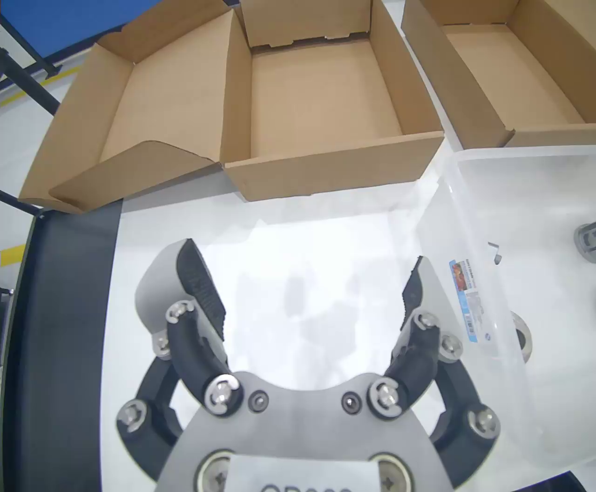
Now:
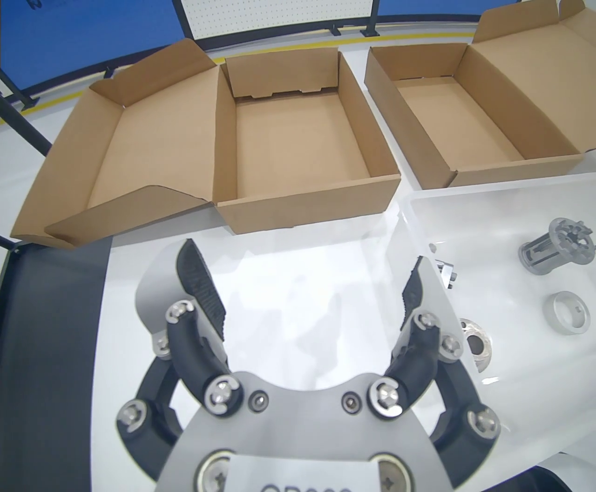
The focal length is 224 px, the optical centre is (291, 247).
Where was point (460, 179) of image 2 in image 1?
[518, 140]
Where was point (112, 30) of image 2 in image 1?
out of view
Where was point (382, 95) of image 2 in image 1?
[424, 41]
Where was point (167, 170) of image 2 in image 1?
[173, 128]
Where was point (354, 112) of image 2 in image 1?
[389, 59]
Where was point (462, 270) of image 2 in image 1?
[508, 252]
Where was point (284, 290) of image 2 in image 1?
[298, 264]
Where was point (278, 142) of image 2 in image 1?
[298, 97]
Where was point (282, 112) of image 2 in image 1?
[304, 62]
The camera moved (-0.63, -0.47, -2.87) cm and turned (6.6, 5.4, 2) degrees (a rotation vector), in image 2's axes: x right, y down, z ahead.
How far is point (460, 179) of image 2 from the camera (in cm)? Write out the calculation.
Same point in image 1: (518, 140)
Lens distortion: too large to triangulate
Depth ≈ 25.8 cm
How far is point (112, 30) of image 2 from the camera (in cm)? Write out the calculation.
Same point in image 1: out of view, so can't triangulate
Depth ≈ 65.1 cm
